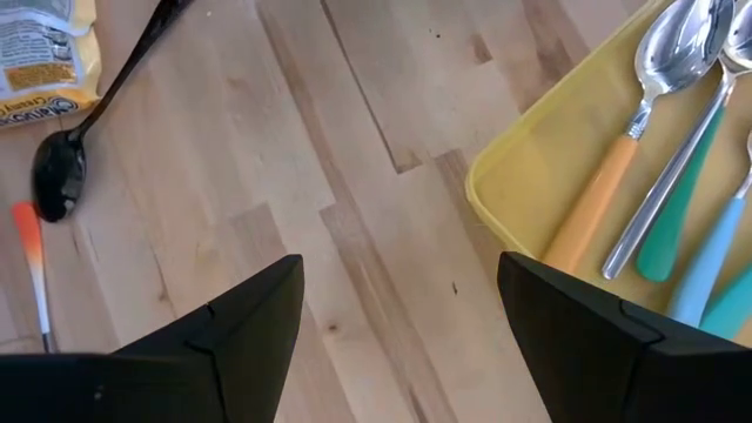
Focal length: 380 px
1. Suppose the image is mirrored across its vertical midline. Is the yellow food packet at x=51, y=60 then left or right of centre?
right
2. For someone facing the lens head-on, which arm, left or right, could reach the yellow food packet at x=51, y=60 without crossing their body?
right
